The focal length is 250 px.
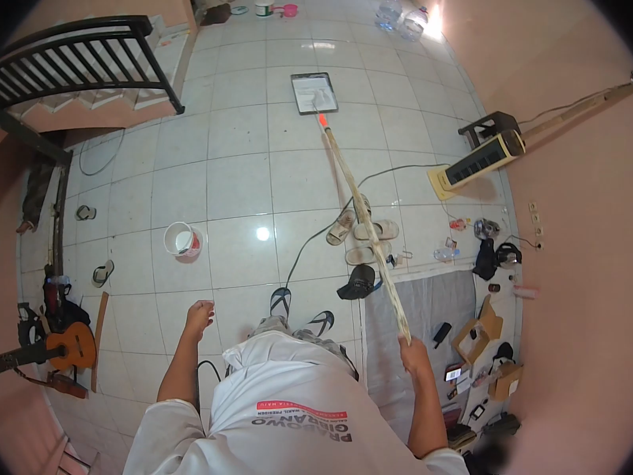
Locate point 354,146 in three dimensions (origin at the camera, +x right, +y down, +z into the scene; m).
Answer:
(0.252, -0.601, 1.521)

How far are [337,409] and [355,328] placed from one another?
1.174 metres

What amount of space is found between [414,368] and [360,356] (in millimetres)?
989

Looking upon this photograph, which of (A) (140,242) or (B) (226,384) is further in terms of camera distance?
(A) (140,242)

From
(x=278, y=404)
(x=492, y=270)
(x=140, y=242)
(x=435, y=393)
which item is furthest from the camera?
(x=492, y=270)

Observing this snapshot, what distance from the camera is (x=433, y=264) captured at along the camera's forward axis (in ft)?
4.880

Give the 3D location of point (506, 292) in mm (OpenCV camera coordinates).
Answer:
(1569, 427, 1526)

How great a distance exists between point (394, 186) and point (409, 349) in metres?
1.228

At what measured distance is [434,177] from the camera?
156.6 cm

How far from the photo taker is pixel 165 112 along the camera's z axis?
133.0 centimetres

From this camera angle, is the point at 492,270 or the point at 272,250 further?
the point at 492,270

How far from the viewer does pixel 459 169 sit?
4.341 ft

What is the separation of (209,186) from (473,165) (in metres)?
1.606

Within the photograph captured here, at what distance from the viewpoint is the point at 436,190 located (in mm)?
1569

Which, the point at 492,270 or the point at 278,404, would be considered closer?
the point at 278,404

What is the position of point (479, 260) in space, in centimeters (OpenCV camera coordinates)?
(123.1, 15.6, 153.9)

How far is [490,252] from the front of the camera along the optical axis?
1549 mm

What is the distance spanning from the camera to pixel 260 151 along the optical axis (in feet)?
4.722

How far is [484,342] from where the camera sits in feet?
4.684

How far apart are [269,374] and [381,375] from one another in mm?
1262

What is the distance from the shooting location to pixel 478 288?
5.027 feet

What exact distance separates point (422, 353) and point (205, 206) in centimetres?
133.1

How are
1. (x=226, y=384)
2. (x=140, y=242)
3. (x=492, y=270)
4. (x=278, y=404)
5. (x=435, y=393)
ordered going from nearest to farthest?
(x=278, y=404) < (x=226, y=384) < (x=435, y=393) < (x=140, y=242) < (x=492, y=270)
